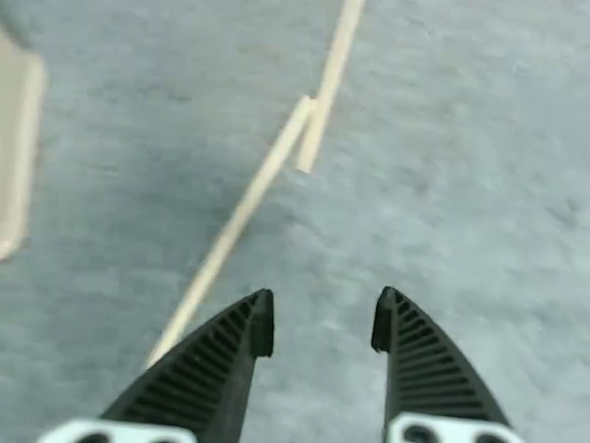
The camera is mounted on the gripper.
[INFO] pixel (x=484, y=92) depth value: 0.261m
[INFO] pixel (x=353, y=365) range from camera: 0.218m
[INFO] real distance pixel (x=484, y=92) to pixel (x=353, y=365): 0.184m
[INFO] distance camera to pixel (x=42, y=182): 0.253m
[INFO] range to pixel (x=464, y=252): 0.234m
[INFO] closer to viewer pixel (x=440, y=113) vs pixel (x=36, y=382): pixel (x=36, y=382)
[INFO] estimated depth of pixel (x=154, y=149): 0.257m
